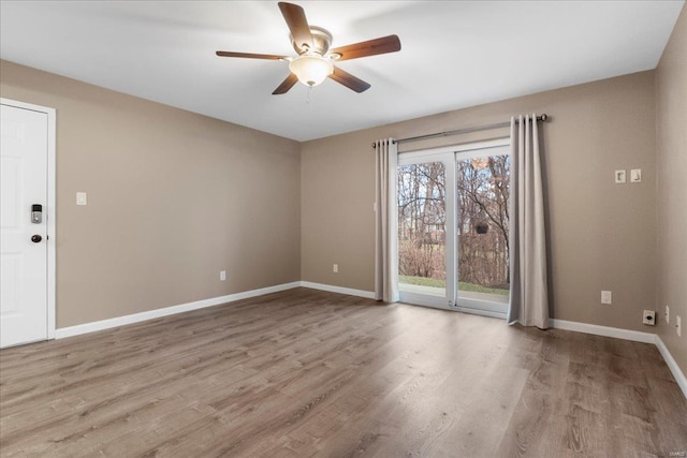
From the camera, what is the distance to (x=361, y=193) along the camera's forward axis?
484 cm

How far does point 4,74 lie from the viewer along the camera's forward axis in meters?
2.77

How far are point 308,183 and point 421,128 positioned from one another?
2.14 m

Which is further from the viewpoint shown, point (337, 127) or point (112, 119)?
point (337, 127)

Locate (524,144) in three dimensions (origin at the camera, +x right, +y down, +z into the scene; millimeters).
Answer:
(1975, -926, 3418)

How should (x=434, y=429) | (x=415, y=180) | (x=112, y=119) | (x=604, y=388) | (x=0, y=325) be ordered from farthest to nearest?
(x=415, y=180)
(x=112, y=119)
(x=0, y=325)
(x=604, y=388)
(x=434, y=429)

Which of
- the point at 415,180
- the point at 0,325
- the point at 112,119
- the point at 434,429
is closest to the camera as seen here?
the point at 434,429

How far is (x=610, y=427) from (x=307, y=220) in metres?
4.52

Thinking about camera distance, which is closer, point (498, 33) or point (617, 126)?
point (498, 33)

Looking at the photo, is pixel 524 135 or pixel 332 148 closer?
pixel 524 135

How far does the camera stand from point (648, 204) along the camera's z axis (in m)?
2.89

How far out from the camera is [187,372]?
235 cm

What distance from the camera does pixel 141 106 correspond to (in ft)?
11.7

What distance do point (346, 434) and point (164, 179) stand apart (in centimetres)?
350

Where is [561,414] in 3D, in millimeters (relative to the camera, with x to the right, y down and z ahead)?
(1271, 1081, 1822)

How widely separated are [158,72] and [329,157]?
2.72m

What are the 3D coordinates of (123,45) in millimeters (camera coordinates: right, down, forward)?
(-1764, -1475, 2516)

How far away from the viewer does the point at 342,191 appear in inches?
199

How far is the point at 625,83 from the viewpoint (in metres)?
2.99

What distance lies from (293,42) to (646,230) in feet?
11.5

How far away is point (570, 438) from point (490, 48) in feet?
8.96

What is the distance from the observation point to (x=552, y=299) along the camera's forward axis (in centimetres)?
335

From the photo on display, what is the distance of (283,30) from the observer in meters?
2.32
